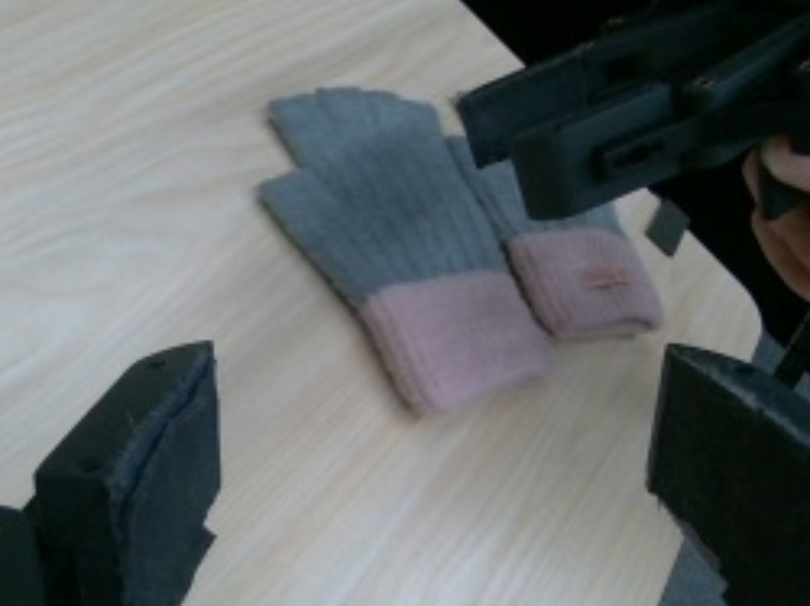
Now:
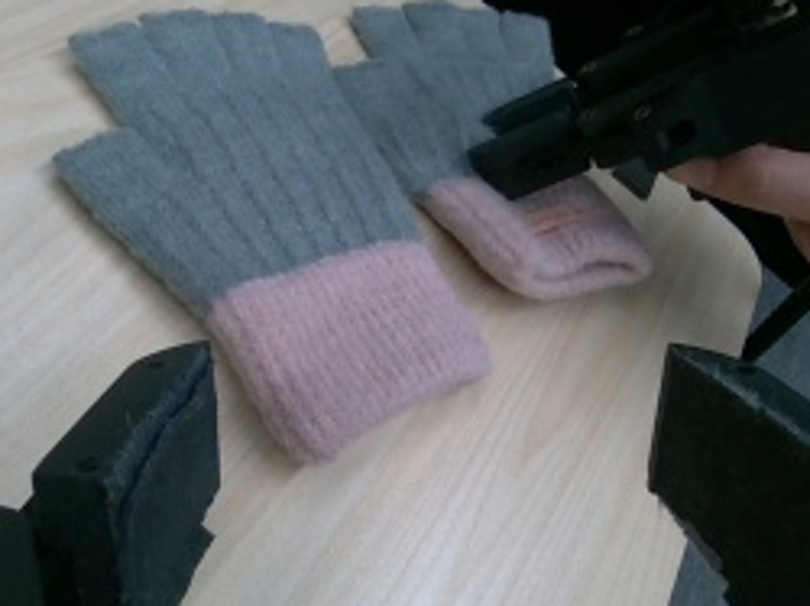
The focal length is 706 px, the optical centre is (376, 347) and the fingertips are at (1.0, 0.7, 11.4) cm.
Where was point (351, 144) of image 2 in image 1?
[458, 195]
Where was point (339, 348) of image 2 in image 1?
[453, 339]
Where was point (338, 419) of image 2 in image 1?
[453, 386]
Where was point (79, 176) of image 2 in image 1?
[277, 200]
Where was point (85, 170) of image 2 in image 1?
[282, 196]
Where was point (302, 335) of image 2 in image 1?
[429, 326]
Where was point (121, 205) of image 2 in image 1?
[304, 223]
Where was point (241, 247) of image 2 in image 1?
[385, 261]
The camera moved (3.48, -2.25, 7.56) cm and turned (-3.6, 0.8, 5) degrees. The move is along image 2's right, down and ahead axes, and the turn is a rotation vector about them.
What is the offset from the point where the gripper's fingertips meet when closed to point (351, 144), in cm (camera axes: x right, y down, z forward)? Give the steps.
Match in image 1: (458, 195)
Lens distortion: small
Without the rotation = (458, 195) rotated by (3.6, -0.8, -5) degrees = (434, 142)
Shift in x = 434 - 351 = 83 px
Pixels from centre = 434 - 376 = 58 px
Depth = (focal length * move right - pixels from centre * move ahead) / shift = (706 * 3.48 - 58 * 7.56) / 83 = (2456.88 - 438.48) / 83 = 2018.4 / 83 = 24.3 cm
Right of the camera = (x - centre x) * depth / focal length = (351 - 376) * 24.3 / 706 = -0.9 cm
Down from the camera = (y - centre y) * depth / focal length = (144 - 347) * 24.3 / 706 = -7.0 cm
From the fingertips = (right, down, depth) - fingertips = (-0.9, -7.0, 24.3) - (1.0, 0.7, 11.4) = (-1.9, -7.7, 12.9) cm
Would the fingertips close on that exact spot? no
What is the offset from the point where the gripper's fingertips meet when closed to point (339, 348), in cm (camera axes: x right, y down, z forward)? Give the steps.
Match in image 1: (453, 339)
Lens distortion: small
Without the rotation = (453, 339) rotated by (3.6, -0.8, -5) degrees = (440, 288)
Shift in x = 440 - 339 = 101 px
Pixels from centre = 440 - 376 = 64 px
Depth = (focal length * move right - pixels from centre * move ahead) / shift = (706 * 3.48 - 64 * 7.56) / 101 = (2456.88 - 483.84) / 101 = 1973.04 / 101 = 19.5 cm
Right of the camera = (x - centre x) * depth / focal length = (339 - 376) * 19.5 / 706 = -1.0 cm
Down from the camera = (y - centre y) * depth / focal length = (348 - 347) * 19.5 / 706 = 0.0 cm
From the fingertips = (right, down, depth) - fingertips = (-1.0, 0.0, 19.5) - (1.0, 0.7, 11.4) = (-2.0, -0.7, 8.1) cm
Would the fingertips close on that exact spot? no
